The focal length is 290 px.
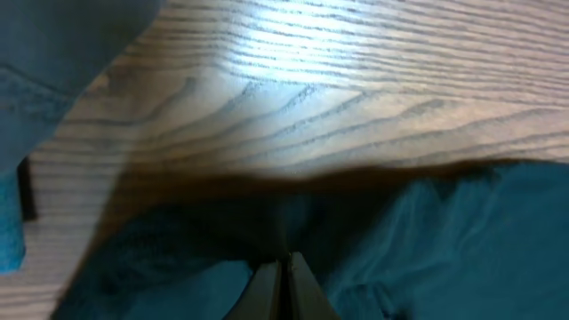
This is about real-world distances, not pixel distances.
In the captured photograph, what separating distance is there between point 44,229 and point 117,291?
0.051 metres

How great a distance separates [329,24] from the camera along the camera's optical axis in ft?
0.484

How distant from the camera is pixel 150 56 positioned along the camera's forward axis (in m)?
0.136

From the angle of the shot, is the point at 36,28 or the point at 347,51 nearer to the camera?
the point at 36,28

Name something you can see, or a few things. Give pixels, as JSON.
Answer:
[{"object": "dark cloth", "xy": [444, 232]}]

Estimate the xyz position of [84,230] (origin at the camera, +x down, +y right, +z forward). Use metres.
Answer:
(0.038, -0.111, 0.158)

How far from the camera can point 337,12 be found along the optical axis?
14.6 cm

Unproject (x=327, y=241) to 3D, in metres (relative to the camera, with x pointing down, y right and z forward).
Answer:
(0.050, 0.026, 0.178)

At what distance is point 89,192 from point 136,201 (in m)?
0.023

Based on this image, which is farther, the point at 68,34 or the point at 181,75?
the point at 181,75

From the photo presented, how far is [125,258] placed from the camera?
159mm

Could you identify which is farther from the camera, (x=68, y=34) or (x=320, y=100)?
(x=320, y=100)

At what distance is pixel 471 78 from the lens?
0.578 feet

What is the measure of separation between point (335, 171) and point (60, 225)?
15.7 cm

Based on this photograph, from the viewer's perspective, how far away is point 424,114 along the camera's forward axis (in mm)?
178

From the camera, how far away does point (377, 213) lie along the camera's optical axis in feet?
0.592

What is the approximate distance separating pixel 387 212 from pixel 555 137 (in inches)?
5.64

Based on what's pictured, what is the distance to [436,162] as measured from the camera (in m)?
0.192
